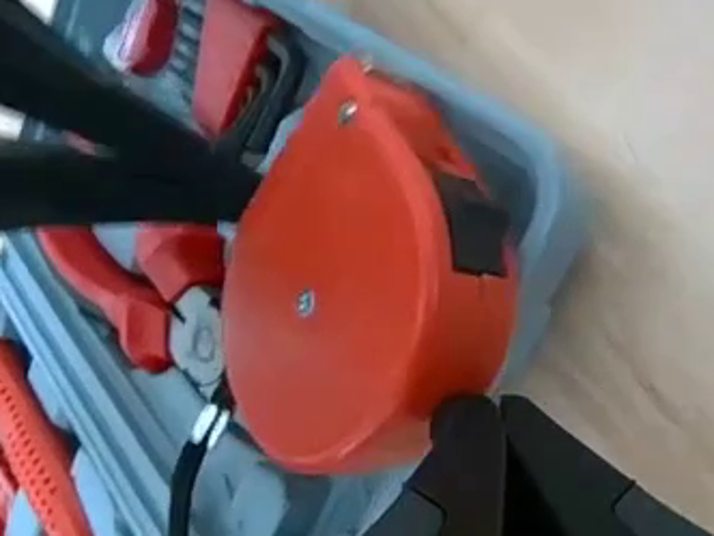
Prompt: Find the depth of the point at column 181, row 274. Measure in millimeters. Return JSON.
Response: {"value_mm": 188}

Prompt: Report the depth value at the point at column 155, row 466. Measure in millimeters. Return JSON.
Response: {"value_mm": 198}

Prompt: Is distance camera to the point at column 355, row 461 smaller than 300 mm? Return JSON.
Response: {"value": true}

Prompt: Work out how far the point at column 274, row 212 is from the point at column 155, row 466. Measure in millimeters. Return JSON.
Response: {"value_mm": 100}

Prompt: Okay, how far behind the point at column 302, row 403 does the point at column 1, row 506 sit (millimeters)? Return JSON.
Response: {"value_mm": 167}

